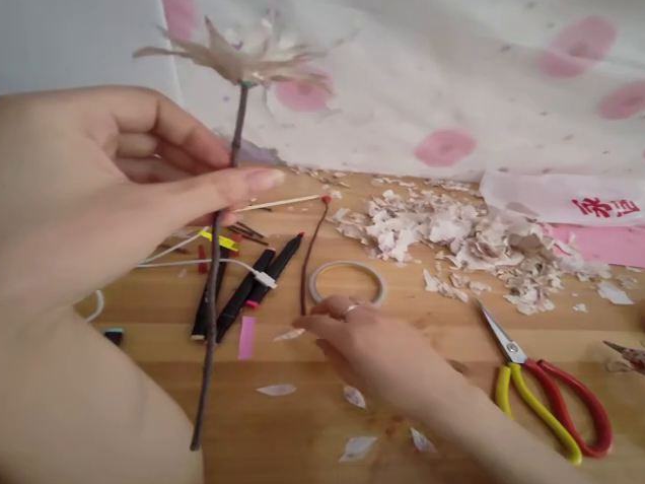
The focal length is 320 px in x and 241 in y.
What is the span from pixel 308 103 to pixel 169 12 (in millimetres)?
186

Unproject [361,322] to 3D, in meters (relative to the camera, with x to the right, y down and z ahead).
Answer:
(0.030, 0.081, 0.246)

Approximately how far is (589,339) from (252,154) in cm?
57.2

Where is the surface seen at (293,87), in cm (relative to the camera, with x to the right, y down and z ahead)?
(-3.8, -26.7, 41.2)

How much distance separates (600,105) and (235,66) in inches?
22.48

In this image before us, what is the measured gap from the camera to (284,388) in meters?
0.294

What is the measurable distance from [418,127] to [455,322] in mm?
364

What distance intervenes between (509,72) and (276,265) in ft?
1.416

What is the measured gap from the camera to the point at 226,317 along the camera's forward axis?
12.82 inches

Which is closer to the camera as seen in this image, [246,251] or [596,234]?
[246,251]

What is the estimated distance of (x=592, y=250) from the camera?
1.618 feet

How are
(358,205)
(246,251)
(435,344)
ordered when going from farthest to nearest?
1. (358,205)
2. (246,251)
3. (435,344)

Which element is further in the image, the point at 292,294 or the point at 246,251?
the point at 246,251

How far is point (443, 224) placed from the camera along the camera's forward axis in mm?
448

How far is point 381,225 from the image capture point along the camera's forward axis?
1.417ft

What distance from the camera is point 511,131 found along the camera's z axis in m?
0.481

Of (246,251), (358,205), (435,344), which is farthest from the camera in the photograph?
(358,205)

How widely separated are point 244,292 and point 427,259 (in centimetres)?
24.1

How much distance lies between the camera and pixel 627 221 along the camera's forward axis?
515 mm

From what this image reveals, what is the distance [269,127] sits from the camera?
467mm

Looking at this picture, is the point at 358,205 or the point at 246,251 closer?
the point at 246,251

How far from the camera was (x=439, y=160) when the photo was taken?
532 mm

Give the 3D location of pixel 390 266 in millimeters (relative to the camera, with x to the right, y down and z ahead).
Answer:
(88, 42, 409)
